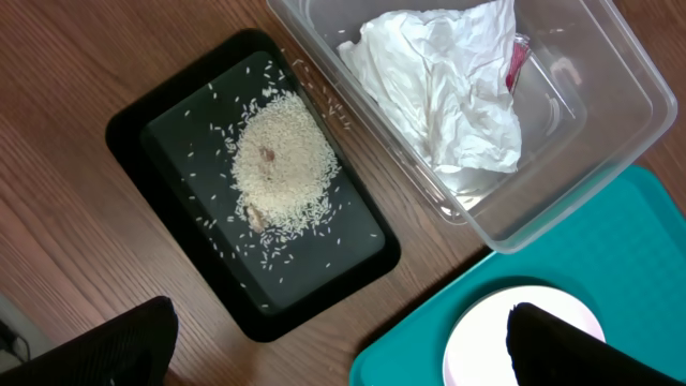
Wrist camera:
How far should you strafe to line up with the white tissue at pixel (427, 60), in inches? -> right 3.0 in
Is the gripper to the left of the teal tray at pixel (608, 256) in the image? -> yes
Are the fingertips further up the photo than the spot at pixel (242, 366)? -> yes
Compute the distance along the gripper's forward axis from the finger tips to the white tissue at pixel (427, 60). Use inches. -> 10.8 in
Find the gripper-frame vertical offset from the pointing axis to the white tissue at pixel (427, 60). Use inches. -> up 1.6 in
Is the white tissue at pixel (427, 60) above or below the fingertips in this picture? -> above
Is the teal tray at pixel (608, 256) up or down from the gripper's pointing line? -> down
